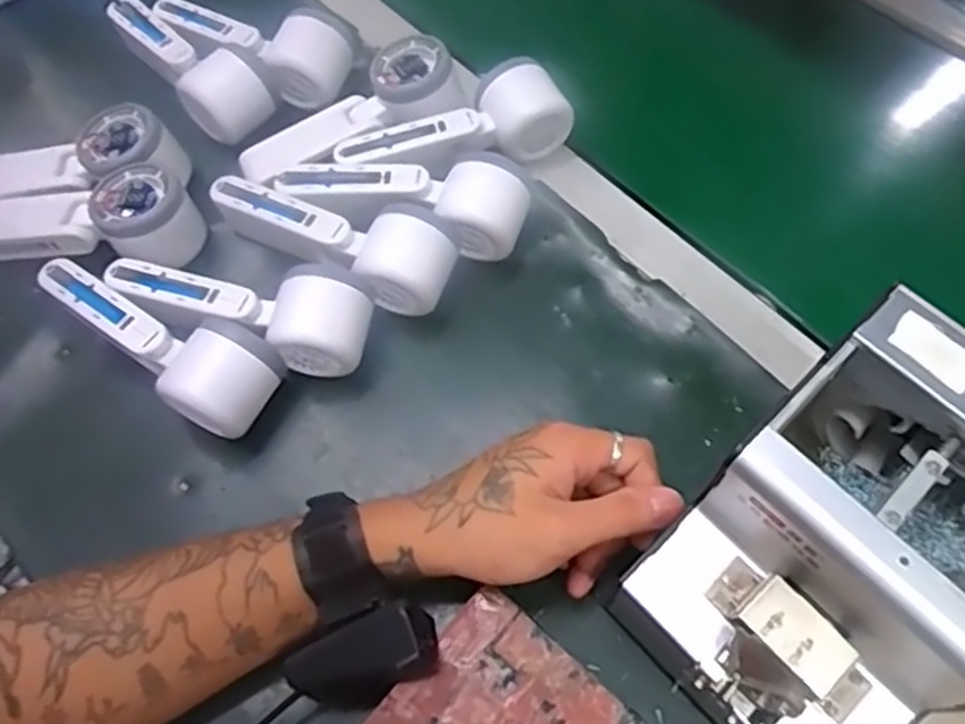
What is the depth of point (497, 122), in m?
0.518
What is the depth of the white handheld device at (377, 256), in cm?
51.8
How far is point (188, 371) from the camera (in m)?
0.453
